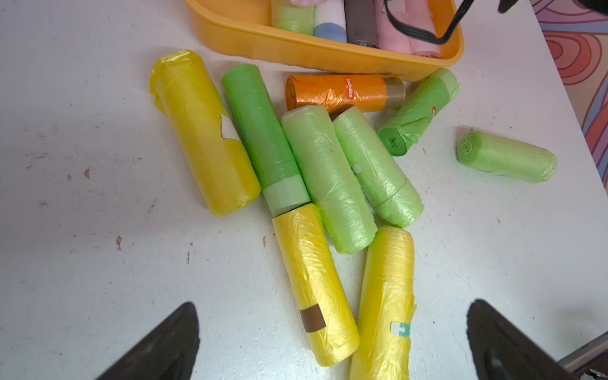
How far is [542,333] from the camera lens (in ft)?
1.181

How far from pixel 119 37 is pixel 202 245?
0.215 metres

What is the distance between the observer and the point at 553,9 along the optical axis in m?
0.552

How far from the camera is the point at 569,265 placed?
0.402 metres

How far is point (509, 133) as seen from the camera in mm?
426

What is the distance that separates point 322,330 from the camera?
247mm

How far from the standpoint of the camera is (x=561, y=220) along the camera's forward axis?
41.7 cm

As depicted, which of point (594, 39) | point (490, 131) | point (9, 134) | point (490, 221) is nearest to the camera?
point (9, 134)

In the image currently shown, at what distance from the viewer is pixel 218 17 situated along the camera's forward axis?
0.785ft

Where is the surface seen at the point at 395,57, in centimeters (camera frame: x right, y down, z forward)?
(10.4, -14.1, 29.0)

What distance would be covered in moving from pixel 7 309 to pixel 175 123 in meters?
0.170

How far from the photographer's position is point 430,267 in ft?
1.088

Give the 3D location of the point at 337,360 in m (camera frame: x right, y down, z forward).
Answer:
(0.030, 0.136, 0.245)

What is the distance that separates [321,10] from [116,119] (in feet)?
0.804

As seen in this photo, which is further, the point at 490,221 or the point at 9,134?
the point at 490,221

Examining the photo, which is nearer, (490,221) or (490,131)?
(490,221)

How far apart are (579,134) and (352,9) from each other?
1.716ft

